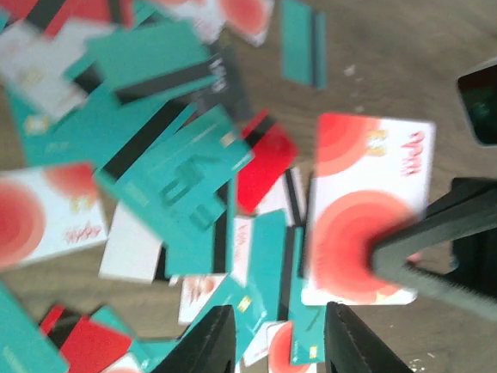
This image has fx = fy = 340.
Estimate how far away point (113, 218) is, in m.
0.229
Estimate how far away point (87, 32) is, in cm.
22.7
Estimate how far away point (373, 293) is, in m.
0.156
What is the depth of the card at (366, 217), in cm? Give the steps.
Real size ≈ 8.5 cm
Endpoints: (358, 304), (377, 118)
Size in pixels = sqrt((377 - 358)^2 + (304 - 118)^2) = 187 px
Distance from the camera = focal length * real size / size in pixels = 340 * 8.5 / 187 = 15.5 cm
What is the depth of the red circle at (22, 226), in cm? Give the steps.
Real size ≈ 4.4 cm
Endpoints: (22, 185), (22, 259)
Size in pixels = 259 - 185 = 74 px
Distance from the camera = focal length * real size / size in pixels = 340 * 4.4 / 74 = 20.2 cm
